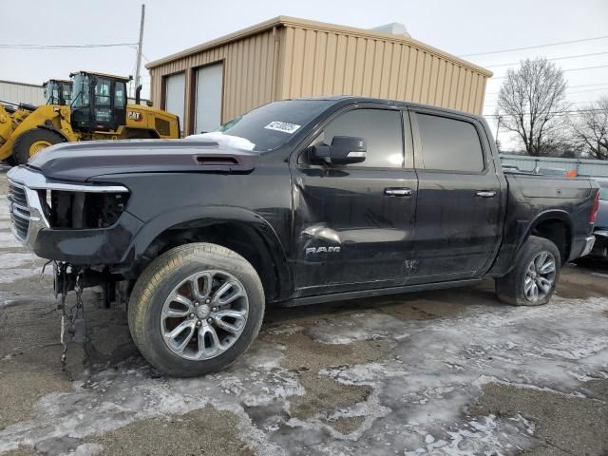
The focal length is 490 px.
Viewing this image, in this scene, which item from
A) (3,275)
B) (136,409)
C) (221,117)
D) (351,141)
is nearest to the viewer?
(136,409)

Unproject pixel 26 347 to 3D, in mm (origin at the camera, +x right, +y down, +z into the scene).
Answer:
(-1884, 808, 3330)

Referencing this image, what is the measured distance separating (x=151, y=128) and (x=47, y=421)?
1415 centimetres

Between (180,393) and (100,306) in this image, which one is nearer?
(180,393)

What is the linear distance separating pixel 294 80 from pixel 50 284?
7.85m

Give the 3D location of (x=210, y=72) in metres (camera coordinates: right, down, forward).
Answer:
(-2.84, -4.71, 14.89)

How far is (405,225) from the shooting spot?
389 centimetres

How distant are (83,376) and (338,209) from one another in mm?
1973

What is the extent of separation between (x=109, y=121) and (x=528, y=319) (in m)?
13.5

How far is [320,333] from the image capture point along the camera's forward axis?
12.9 ft

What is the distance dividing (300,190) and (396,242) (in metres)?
0.97

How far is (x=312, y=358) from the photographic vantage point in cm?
345

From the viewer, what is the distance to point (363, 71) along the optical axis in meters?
11.9

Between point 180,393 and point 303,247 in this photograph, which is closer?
point 180,393

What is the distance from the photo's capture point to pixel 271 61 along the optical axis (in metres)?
11.3

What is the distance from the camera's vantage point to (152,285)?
2.85 m

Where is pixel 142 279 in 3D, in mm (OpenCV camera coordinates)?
(-954, 305, 2893)

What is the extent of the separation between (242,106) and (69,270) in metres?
10.4

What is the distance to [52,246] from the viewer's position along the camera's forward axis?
2727mm

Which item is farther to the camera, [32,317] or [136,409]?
[32,317]

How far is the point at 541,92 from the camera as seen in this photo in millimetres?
61438

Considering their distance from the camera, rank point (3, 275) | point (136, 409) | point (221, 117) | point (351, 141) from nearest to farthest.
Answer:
point (136, 409) → point (351, 141) → point (3, 275) → point (221, 117)

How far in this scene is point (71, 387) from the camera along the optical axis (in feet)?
9.33
